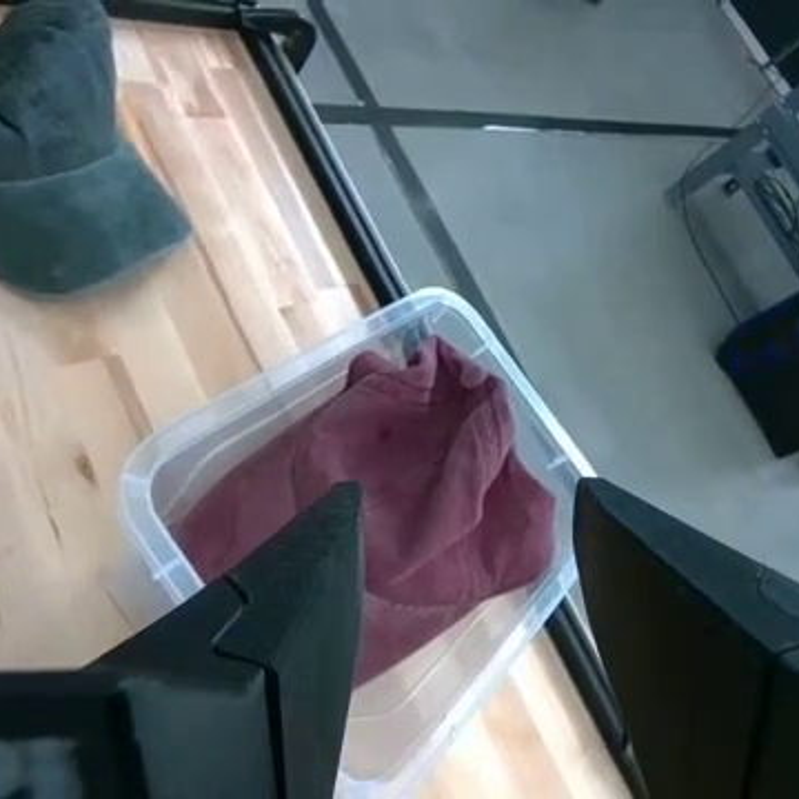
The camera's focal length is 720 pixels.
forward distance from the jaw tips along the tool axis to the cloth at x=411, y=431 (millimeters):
281
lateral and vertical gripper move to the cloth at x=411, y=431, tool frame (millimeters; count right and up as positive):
(-14, -108)
